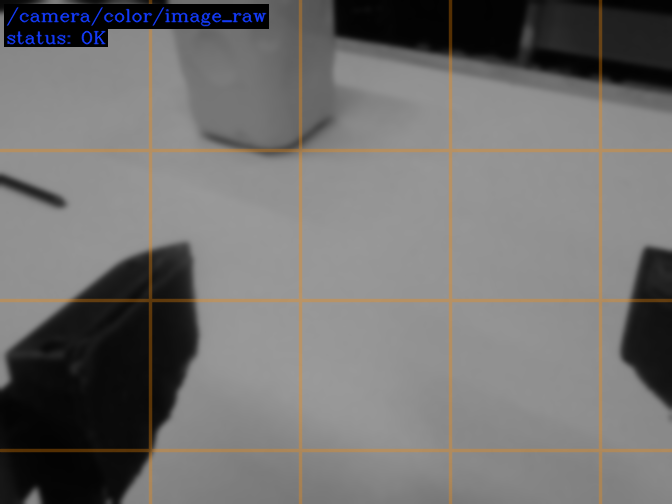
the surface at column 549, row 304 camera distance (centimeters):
22.9
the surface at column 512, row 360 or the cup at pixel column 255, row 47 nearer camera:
surface at column 512, row 360
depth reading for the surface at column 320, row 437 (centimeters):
18.3
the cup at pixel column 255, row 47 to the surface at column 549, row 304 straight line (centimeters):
21.0
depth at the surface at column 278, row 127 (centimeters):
32.4
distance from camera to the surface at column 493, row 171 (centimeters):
31.8
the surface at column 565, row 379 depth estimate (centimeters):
19.7
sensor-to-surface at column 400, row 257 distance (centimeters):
25.7
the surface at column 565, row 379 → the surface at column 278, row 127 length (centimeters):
22.2
